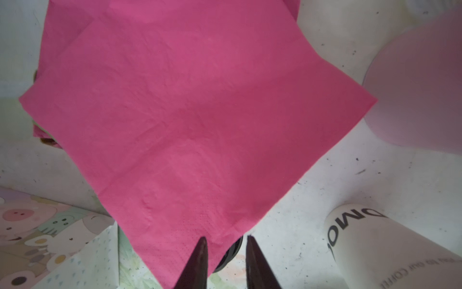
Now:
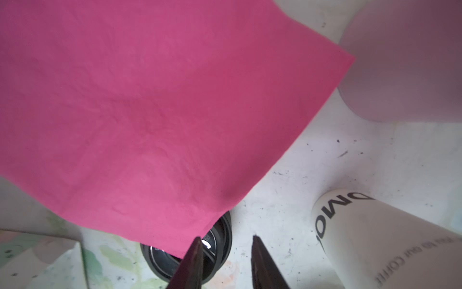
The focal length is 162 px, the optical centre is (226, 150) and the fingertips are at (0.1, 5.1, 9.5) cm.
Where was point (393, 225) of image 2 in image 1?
[401, 242]
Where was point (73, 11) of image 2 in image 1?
[143, 33]
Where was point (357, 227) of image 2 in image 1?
[368, 239]
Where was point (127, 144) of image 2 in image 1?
[170, 145]
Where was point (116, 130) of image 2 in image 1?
[163, 133]
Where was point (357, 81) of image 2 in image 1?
[381, 108]
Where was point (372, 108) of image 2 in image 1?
[393, 133]
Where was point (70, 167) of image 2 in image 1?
[119, 157]
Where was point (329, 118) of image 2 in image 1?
[350, 138]
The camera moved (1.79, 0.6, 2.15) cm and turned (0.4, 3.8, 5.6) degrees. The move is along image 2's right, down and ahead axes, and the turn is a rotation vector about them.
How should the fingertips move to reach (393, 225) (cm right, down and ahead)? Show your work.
In image 1: (401, 242)
Lens distortion: small
Corrected for the turn = (401, 242) rotated by (-0.4, -3.8, -5.6) degrees = (387, 221)
Parallax in x = 387 - 393 = -6 px, too small to triangulate
Depth by eye: about 10.1 cm
Right of the camera: about 10.4 cm
Down from the camera: about 4.3 cm
Offset = (right, down, depth) - fingertips = (10.4, 4.3, 10.1) - (0.1, 5.1, 9.5) = (10.3, -0.8, 0.6) cm
Between the fingers? no
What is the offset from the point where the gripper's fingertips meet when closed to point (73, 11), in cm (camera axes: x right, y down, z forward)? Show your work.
In image 1: (143, 33)
Lens distortion: small
Corrected for the turn = (143, 33) rotated by (-0.4, -3.8, -5.6) degrees = (118, 40)
Parallax in x = 118 - 73 = 45 px
Pixels from centre = 118 - 226 = -108 px
Depth = (focal length * move right - pixels from centre * move ahead) / parallax = (162 * 1.79 - (-108) * 2.15) / 45 = (289.98 - (-232.2)) / 45 = 522.18 / 45 = 11.6 cm
Right of the camera: about -10.9 cm
Down from the camera: about -9.3 cm
Offset = (right, down, depth) - fingertips = (-10.9, -9.3, 11.6) - (0.1, 5.1, 9.5) = (-11.0, -14.4, 2.1) cm
Between the fingers? no
